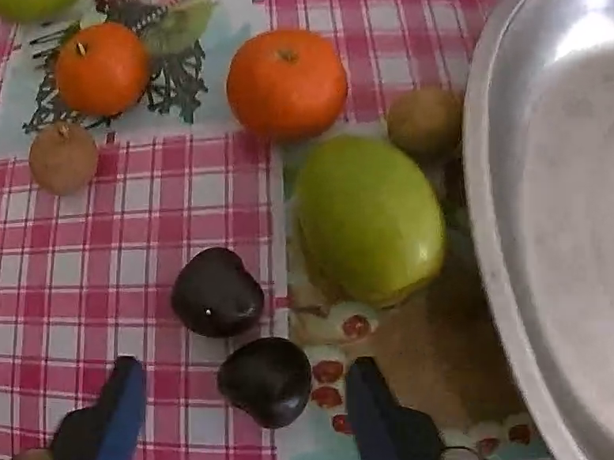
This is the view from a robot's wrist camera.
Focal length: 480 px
Operator: Does the green apple-like fruit near (368, 209) measure less than 2 cm from side to side?
Robot: No.
Operator: Estimate the real-world distance between the green apple-like fruit near (368, 209) and the large shiny steel plate near (597, 66). In centimetres, please.
Robot: About 13.6 cm.
Operator: Let me know the depth of the large shiny steel plate. In centimetres, please.
Robot: About 15.2 cm.
